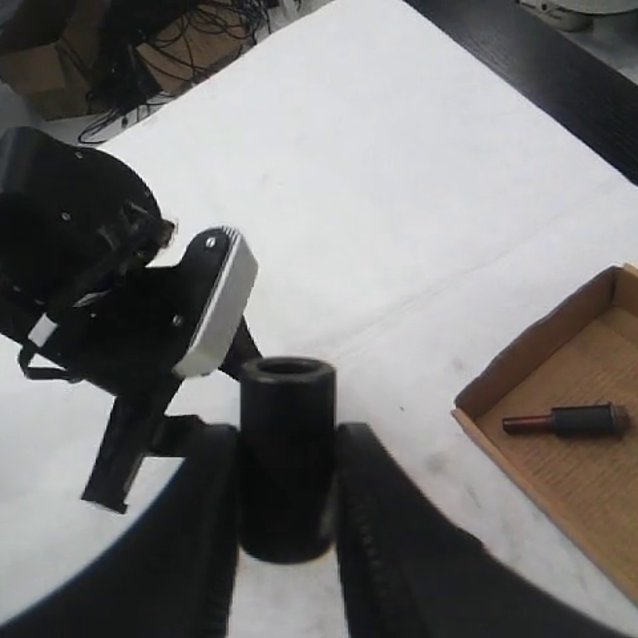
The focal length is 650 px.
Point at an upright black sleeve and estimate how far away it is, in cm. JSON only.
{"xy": [287, 412], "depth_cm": 10.7}
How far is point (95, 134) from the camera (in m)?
2.035
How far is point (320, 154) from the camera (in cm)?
64.3
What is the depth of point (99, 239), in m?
0.273
